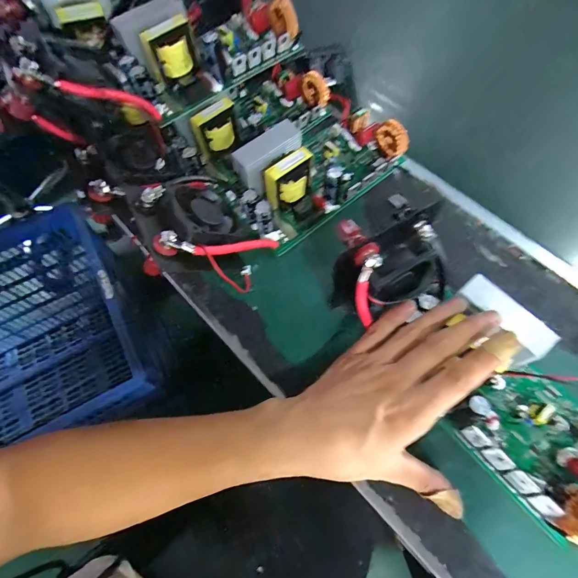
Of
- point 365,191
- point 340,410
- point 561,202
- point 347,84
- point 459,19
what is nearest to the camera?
point 340,410

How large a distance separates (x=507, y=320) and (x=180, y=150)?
336mm

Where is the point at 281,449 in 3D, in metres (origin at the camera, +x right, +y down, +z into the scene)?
(-0.005, 0.108, 0.230)

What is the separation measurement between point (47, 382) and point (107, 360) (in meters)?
0.174

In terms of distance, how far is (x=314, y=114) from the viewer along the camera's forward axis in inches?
15.49

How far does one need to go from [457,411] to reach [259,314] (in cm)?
18.3

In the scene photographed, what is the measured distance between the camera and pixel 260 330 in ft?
1.044

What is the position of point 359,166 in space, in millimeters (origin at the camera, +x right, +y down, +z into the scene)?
(78, -136, 379)

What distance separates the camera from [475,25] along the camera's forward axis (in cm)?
66.0

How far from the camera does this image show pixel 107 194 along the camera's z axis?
319 mm

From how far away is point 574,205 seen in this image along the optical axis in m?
0.881

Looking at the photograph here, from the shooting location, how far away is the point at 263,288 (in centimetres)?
33.3

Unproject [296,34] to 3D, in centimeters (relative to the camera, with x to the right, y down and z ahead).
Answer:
(0.8, -27.5, 36.9)

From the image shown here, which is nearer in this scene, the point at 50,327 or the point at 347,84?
the point at 347,84

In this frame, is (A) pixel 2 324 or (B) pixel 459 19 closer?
(B) pixel 459 19

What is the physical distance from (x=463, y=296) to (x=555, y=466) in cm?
14.4

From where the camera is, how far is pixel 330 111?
409 mm

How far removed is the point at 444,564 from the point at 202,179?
1.224 feet

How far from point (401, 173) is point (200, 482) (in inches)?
13.85

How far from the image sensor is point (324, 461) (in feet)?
0.750

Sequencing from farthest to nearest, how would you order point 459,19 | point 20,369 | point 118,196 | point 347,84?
1. point 20,369
2. point 459,19
3. point 347,84
4. point 118,196

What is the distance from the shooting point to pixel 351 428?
0.741ft

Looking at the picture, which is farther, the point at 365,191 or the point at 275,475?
the point at 365,191
